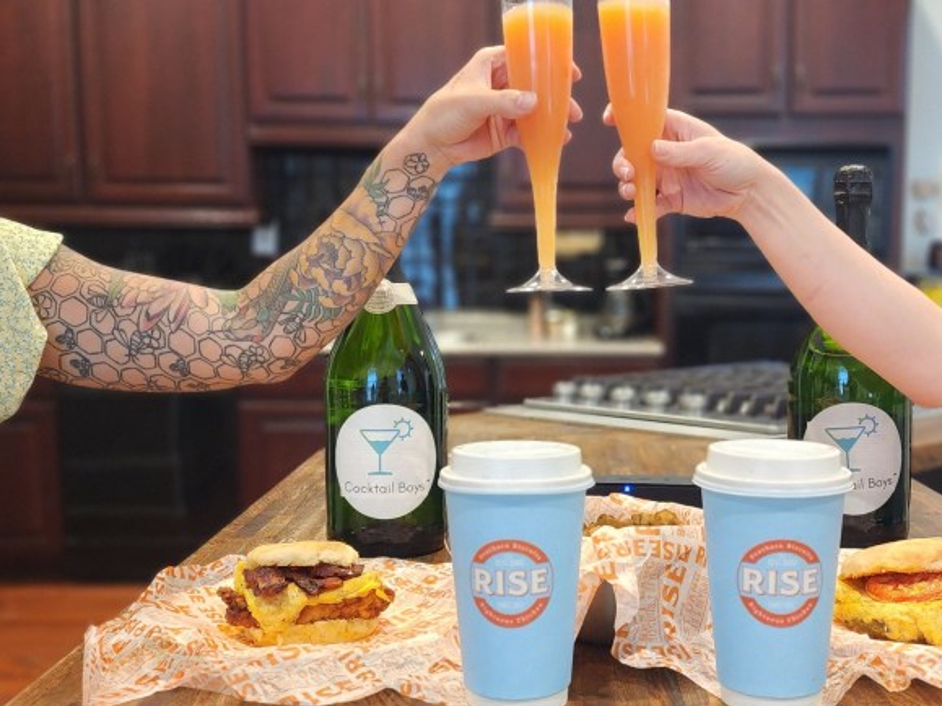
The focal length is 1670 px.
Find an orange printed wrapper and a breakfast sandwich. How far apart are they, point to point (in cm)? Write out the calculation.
Orange printed wrapper: at (287, 672), depth ≈ 105.4 cm
Breakfast sandwich: at (303, 596), depth ≈ 112.4 cm
Difference across the image ≈ 4.0 cm
Depth difference = 112.4 - 105.4 = 7.0 cm
Total distance = √(difference across the image² + depth difference²) = √(4.0² + 7.0²) = 8.1 cm
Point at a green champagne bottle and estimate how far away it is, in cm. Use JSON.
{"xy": [854, 404], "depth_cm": 136.8}
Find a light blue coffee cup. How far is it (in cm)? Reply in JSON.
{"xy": [514, 571], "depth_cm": 99.4}
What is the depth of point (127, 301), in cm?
150.4
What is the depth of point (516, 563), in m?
0.993
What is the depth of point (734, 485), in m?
0.989
